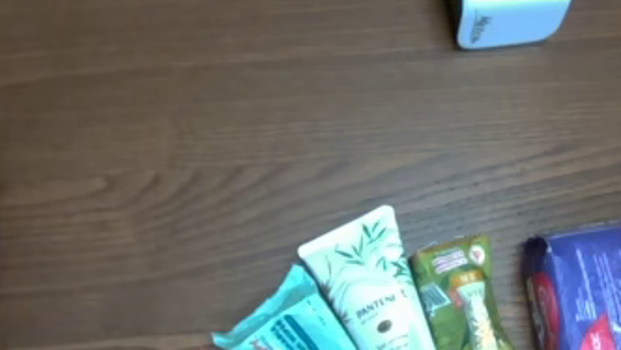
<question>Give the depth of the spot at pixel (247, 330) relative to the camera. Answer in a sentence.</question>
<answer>The spot at pixel (247, 330) appears at a camera distance of 422 millimetres.</answer>
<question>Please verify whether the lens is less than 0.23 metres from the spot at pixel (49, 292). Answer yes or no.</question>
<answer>no</answer>
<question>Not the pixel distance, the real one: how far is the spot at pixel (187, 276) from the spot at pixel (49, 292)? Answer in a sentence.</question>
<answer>The 3D distance between the spot at pixel (187, 276) and the spot at pixel (49, 292) comes to 98 millimetres.</answer>
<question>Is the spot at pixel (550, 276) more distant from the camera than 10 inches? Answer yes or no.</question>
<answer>yes</answer>
